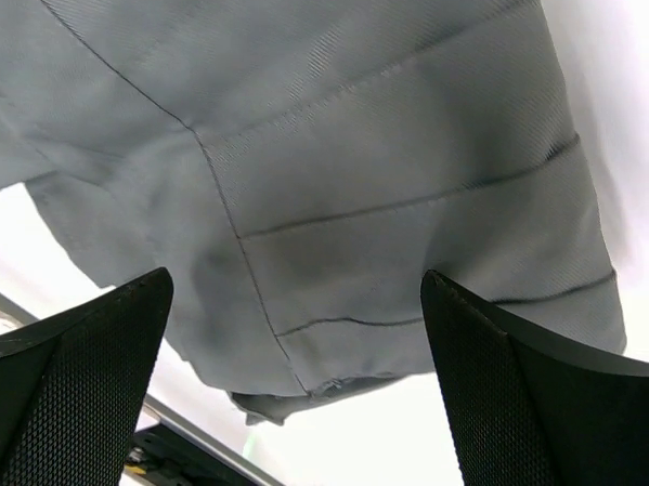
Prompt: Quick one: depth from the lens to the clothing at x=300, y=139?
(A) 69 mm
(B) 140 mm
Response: (B) 140 mm

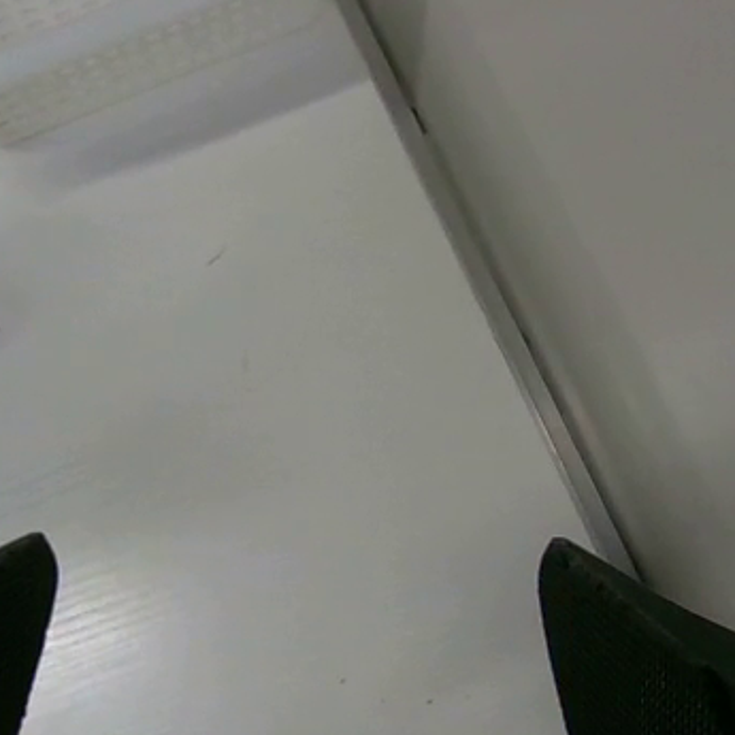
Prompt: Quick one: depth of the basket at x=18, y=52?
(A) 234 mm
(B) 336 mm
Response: (B) 336 mm

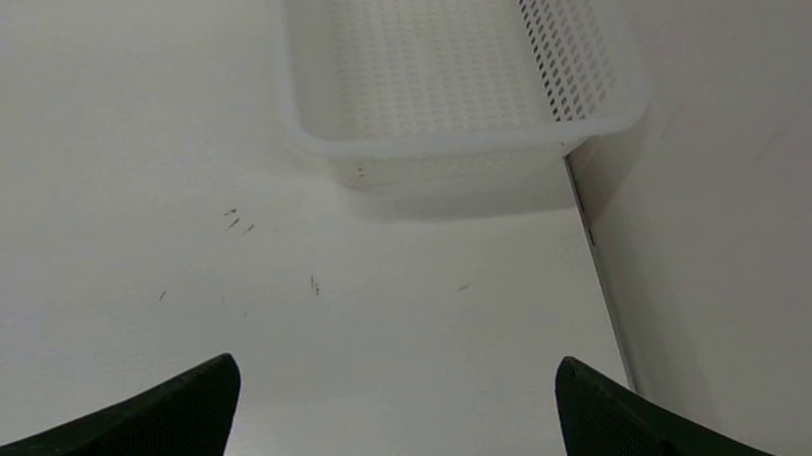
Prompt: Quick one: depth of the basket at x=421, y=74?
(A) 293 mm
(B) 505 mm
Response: (B) 505 mm

